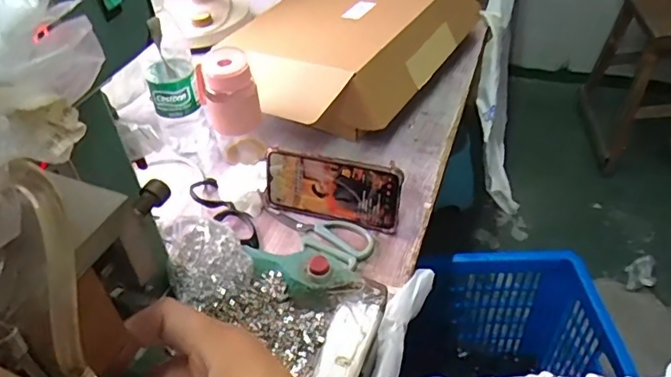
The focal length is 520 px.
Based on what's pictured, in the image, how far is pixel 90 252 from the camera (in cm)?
19.7

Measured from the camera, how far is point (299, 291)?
1.601 feet

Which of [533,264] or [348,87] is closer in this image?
[348,87]

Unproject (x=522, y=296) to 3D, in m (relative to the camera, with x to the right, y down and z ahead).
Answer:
(0.392, 0.225, 1.096)

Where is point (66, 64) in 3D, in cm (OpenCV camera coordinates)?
(-6.9, -3.2, 13.4)

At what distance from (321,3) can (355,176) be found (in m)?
0.64

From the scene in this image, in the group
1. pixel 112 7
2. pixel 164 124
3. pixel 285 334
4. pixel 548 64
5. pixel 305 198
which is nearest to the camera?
pixel 112 7

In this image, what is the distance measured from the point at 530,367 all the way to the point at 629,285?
421mm

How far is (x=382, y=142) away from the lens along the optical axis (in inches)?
29.39

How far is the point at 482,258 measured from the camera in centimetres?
101.6

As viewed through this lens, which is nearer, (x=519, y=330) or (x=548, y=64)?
(x=519, y=330)

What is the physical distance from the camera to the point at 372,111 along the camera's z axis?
730 millimetres

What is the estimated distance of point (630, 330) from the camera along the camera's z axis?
1.38m

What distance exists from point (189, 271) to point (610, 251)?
4.687 ft

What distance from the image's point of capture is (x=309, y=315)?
476 mm

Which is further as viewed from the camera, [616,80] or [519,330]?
[616,80]

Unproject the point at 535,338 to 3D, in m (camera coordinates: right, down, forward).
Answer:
(0.455, 0.341, 1.192)

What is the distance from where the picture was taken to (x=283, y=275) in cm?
50.0

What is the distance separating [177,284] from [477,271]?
716 millimetres

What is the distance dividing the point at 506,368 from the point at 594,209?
700 mm

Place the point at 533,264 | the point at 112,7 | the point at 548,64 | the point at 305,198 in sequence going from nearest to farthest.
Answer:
the point at 112,7 → the point at 305,198 → the point at 533,264 → the point at 548,64

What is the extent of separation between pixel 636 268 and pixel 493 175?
0.70 m

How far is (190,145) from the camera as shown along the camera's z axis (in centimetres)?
79.9
